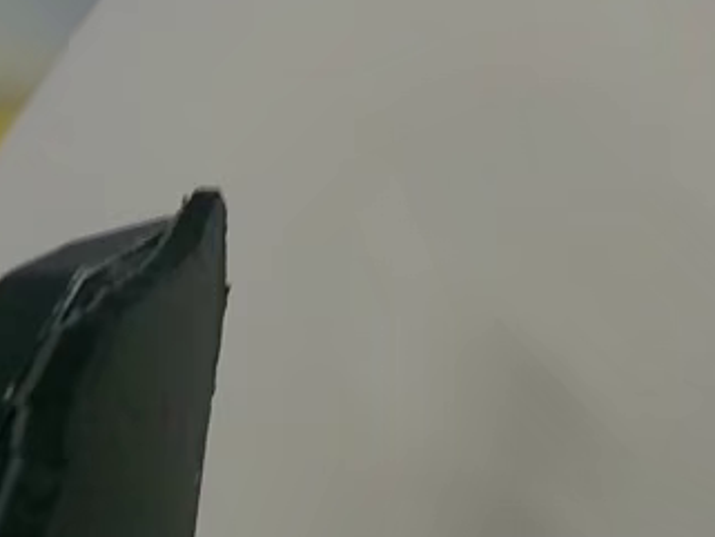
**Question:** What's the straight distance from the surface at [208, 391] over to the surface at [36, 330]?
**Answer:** 27 millimeters or so.

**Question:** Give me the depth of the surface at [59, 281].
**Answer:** Roughly 73 millimeters.

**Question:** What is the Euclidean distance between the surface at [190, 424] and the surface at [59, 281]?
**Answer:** Approximately 19 millimeters.

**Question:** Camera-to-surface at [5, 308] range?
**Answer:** Roughly 71 millimeters from the viewpoint.

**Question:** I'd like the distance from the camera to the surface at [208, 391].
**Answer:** 92 millimeters.

